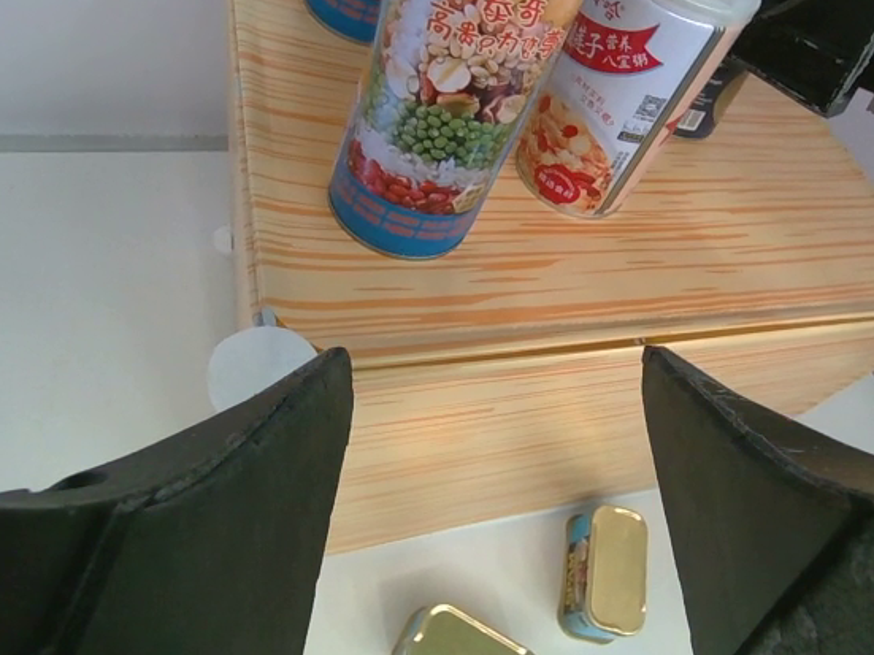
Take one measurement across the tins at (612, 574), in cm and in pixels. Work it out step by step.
Physical size ≈ 6.6 cm
Endpoints: (564, 570), (646, 578)
Apparent size = √((646 - 564)² + (578 - 570)²) = 82 px
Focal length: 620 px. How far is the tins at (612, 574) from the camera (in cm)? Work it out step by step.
Depth = focal length · physical size / apparent size = 620 · 6.6 / 82 = 49.9 cm
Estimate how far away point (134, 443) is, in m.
0.472
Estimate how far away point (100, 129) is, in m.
0.614
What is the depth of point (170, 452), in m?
0.086
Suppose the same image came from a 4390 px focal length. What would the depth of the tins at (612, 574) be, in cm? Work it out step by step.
Depth = focal length · physical size / apparent size = 4390 · 6.6 / 82 = 353.3 cm
